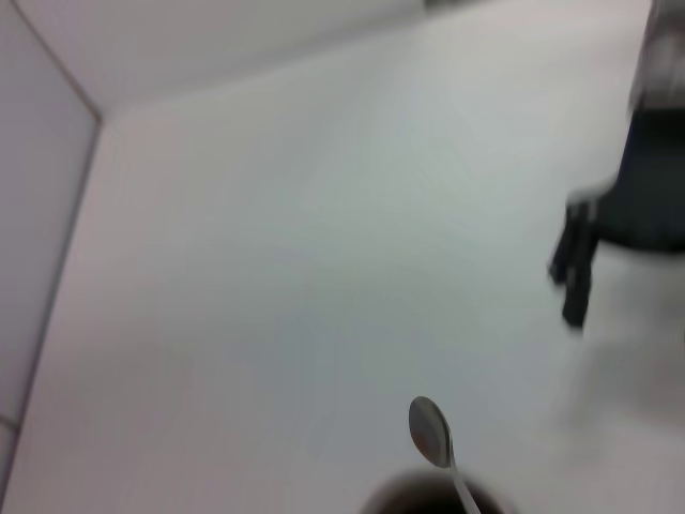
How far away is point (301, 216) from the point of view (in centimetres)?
54.7

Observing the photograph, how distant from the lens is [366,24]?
2.208 feet

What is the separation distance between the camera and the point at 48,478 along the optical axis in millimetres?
474

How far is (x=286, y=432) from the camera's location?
1.431ft

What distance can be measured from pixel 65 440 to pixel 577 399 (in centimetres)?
36.1

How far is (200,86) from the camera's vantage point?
707 mm

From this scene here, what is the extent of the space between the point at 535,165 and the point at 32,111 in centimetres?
46.5

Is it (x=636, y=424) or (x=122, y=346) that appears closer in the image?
(x=636, y=424)

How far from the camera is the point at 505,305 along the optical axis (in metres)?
0.440

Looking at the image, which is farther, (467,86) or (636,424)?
(467,86)

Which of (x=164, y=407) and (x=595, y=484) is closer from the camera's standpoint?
(x=595, y=484)

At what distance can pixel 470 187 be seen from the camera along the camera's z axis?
51.0cm

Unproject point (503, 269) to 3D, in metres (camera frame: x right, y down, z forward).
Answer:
(0.118, 0.007, 0.457)

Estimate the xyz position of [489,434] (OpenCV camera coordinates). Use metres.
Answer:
(0.093, 0.105, 0.394)

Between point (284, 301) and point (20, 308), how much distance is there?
0.759 feet

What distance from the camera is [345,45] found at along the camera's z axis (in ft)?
2.193

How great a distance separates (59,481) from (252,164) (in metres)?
0.306
